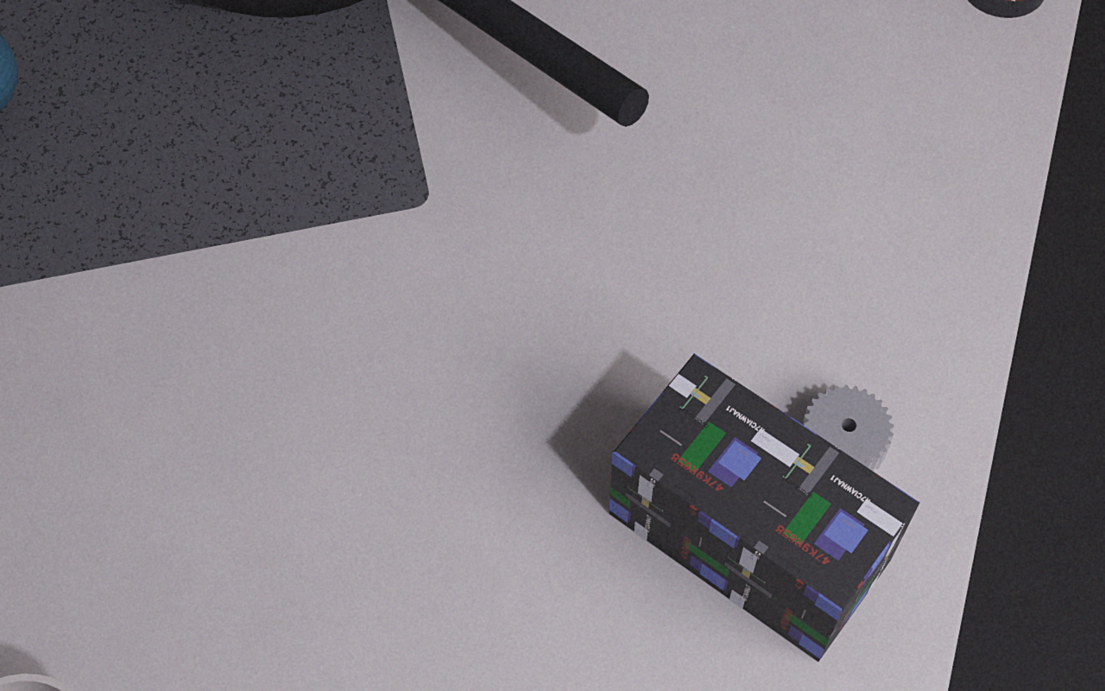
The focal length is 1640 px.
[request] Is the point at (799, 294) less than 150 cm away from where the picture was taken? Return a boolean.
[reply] True
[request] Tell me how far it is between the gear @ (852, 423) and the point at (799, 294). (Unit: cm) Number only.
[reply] 8.5
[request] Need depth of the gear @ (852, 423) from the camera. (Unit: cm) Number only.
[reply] 79.6
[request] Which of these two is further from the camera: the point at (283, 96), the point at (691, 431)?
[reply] point at (283, 96)
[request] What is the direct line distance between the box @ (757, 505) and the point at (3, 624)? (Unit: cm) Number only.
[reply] 35.7
